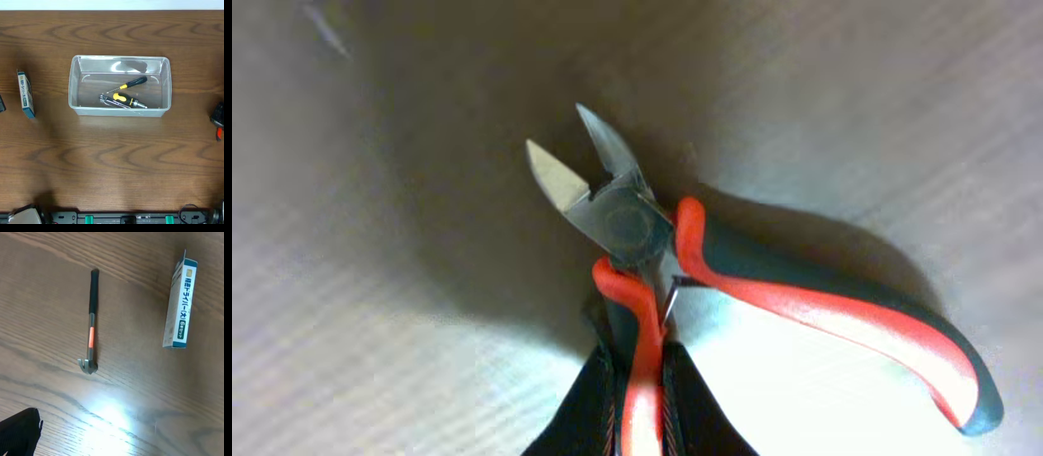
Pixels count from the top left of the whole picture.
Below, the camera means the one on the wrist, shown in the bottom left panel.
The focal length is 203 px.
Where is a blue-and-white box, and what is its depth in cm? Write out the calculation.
Pixel: (181, 302)
Endpoints: (173, 348), (186, 258)
Size in the image = sqrt((186 - 173)^2 + (348 - 258)^2) = 91 px
Actual size ≈ 13.6 cm
Depth = focal length * actual size / size in the image = 203 * 13.6 / 91 = 30.3 cm
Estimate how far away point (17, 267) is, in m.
0.37
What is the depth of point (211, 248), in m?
0.38
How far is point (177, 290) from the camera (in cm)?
31.7
